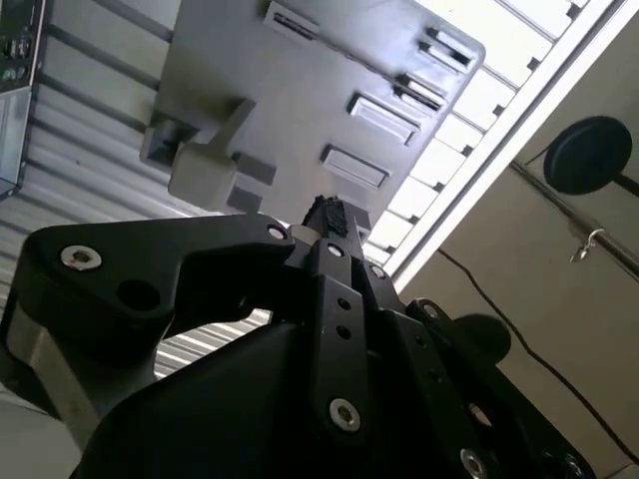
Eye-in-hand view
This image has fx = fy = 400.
Operator: Could you check which is nearer to the camera, pixel (439, 20) or pixel (59, 280)?
A) pixel (59, 280)
B) pixel (439, 20)
Robot: A) pixel (59, 280)
Operator: Can you tell me whether pixel (477, 36) or pixel (319, 379) is closer to the camera?
A) pixel (319, 379)
B) pixel (477, 36)
Robot: A) pixel (319, 379)
Operator: How far is pixel (600, 77) from me, looking through this camera?
A) 101.7cm
B) 57.1cm
Robot: A) 101.7cm
Operator: Q: distance between pixel (472, 151) and pixel (573, 209)?
A) 7.1cm
B) 11.1cm
C) 27.0cm
D) 17.3cm
Robot: C) 27.0cm
